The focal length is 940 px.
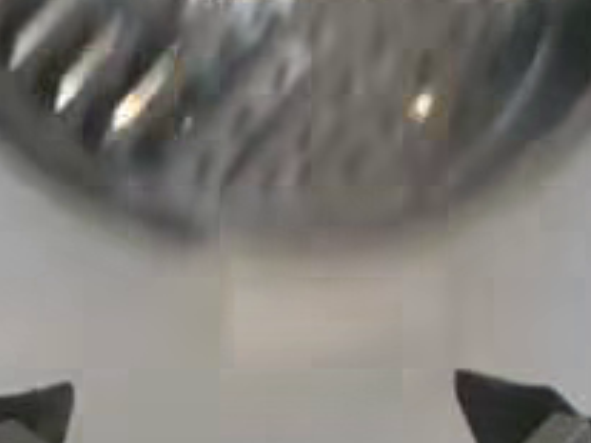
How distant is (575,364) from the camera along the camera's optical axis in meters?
0.570

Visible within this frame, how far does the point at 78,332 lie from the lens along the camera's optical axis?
49.2 centimetres

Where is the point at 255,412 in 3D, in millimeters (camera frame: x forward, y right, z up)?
(516, -23, -103)

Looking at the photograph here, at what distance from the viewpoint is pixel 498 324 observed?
558 mm

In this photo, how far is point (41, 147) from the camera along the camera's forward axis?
322 millimetres

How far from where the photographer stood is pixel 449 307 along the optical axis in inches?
21.70

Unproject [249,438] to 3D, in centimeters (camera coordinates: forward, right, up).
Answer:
(51.4, -2.6, -11.7)

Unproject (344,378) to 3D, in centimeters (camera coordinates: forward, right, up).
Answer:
(53.1, 2.6, -8.7)

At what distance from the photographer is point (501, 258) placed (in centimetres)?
56.2

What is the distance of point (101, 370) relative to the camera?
0.495 metres

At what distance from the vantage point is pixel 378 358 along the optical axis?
53.7 cm

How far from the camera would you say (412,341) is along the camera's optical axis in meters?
0.542
